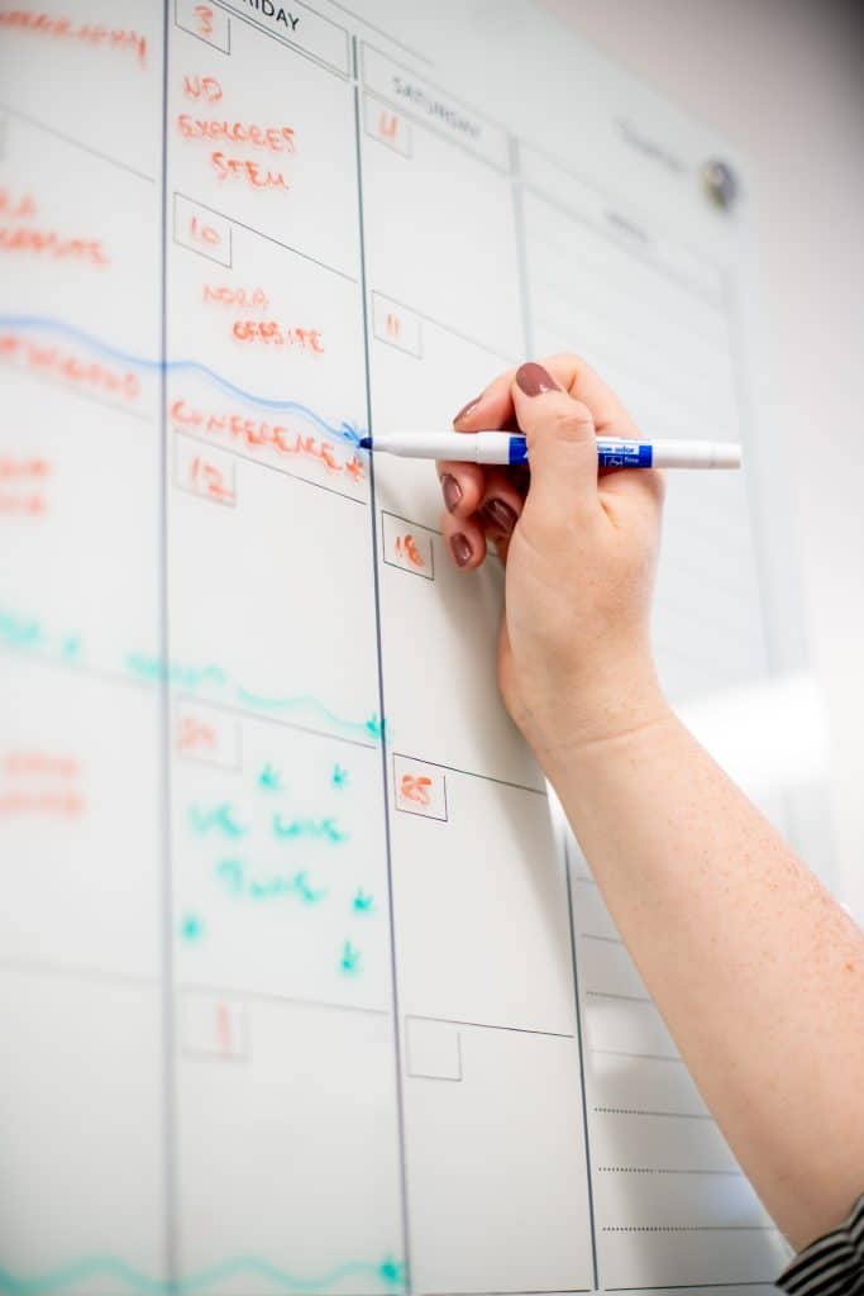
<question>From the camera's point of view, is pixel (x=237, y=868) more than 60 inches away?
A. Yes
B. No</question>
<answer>B</answer>
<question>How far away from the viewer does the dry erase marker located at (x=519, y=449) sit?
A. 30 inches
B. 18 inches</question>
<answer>A</answer>
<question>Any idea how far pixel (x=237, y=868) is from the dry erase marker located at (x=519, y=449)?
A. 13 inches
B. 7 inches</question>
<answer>B</answer>
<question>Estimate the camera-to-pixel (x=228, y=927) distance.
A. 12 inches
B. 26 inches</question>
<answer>B</answer>
